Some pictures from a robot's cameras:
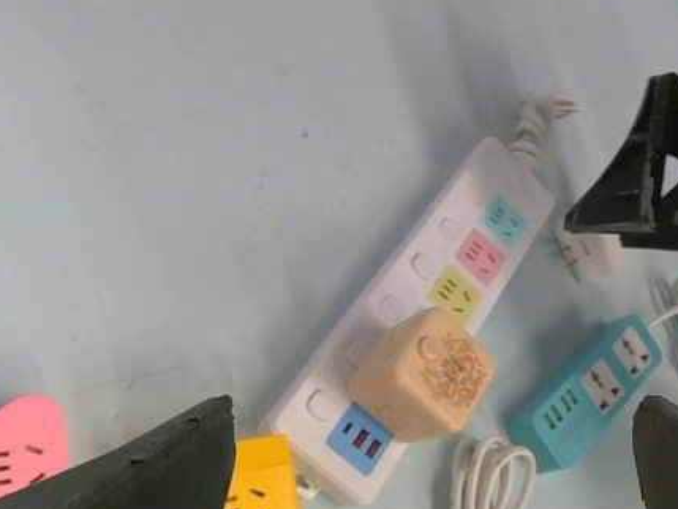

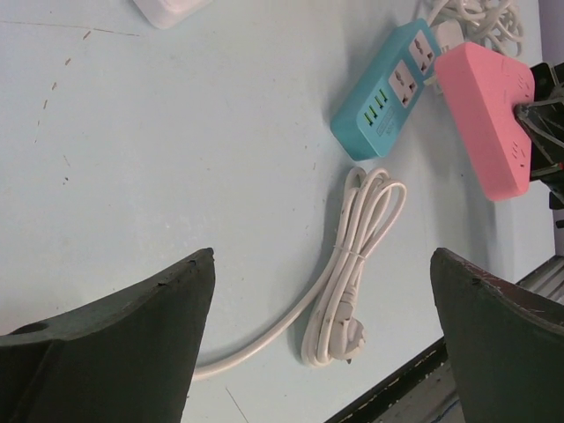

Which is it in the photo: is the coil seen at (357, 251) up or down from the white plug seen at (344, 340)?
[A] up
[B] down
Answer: A
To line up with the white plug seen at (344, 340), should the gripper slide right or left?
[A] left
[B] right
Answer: B
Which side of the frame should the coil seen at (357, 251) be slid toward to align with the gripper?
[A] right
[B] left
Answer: B
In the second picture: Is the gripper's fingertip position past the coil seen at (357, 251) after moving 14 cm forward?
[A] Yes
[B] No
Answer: A
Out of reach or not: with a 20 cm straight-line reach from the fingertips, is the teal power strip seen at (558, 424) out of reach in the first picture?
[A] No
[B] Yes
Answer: B
